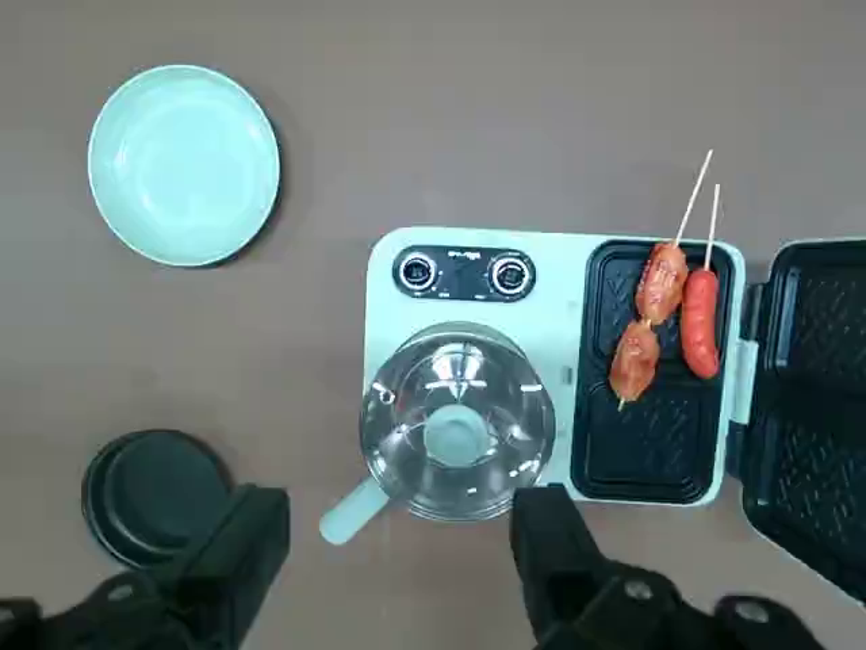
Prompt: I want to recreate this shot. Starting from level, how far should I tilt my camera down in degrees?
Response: 84

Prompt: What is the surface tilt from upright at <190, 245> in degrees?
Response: 70

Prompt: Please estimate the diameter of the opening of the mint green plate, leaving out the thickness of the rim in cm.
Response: 18.4

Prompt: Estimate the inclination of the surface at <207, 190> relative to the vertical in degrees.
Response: 89

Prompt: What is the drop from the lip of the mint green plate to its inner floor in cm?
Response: 1.6

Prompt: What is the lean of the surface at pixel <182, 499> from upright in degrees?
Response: 86

